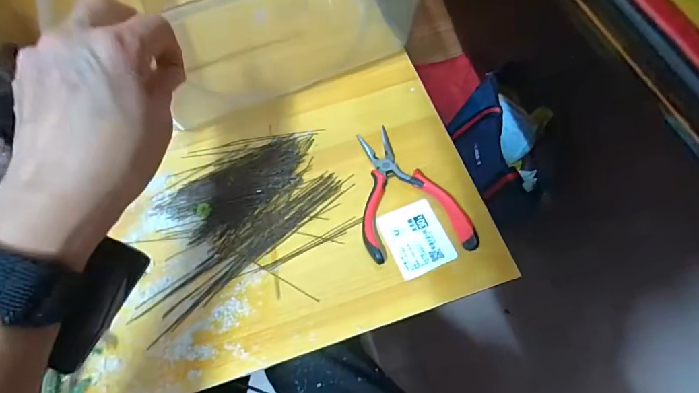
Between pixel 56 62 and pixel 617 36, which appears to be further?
pixel 617 36

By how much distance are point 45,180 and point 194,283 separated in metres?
0.171

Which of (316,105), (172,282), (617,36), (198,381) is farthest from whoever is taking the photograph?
(316,105)

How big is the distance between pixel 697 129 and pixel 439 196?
0.172m

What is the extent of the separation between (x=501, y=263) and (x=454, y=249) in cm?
3.8

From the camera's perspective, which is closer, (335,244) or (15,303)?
(15,303)

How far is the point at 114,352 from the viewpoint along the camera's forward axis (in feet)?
0.990

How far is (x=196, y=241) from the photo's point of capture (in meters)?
0.335

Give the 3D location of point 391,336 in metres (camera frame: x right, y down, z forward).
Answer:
(0.088, 0.292, 0.795)

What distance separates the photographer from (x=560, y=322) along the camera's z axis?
2.523ft

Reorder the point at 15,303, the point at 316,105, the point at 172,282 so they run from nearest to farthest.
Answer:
1. the point at 15,303
2. the point at 172,282
3. the point at 316,105

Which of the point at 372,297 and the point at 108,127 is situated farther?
the point at 372,297

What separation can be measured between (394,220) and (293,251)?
0.093 metres

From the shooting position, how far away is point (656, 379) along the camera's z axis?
747mm

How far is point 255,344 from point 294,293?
1.91 inches

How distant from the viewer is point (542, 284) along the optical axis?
0.772m

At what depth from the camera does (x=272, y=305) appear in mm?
311

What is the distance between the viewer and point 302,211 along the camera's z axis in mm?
344

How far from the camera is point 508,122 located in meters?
0.775

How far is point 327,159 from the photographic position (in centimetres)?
36.3

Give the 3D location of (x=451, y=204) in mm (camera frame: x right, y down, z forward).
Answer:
(87, 7, 327)

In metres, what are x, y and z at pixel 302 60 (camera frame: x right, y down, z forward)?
(-0.052, -0.149, 0.418)

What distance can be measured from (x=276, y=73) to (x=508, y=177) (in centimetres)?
43.0
